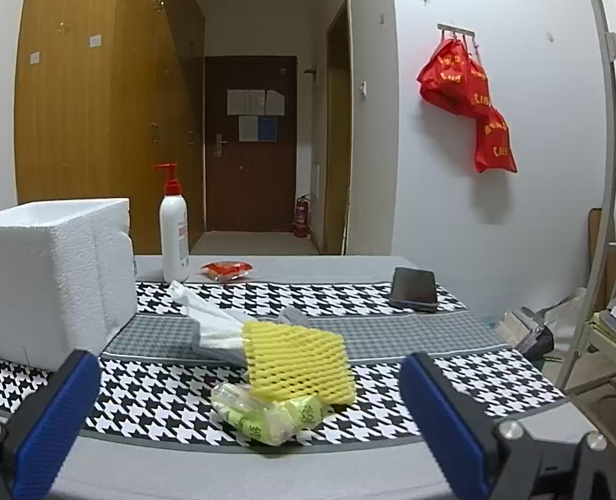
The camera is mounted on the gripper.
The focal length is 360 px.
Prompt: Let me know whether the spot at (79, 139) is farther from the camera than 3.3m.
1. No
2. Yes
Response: 1

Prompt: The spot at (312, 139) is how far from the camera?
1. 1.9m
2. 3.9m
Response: 2

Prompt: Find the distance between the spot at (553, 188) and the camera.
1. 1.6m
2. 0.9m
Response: 1

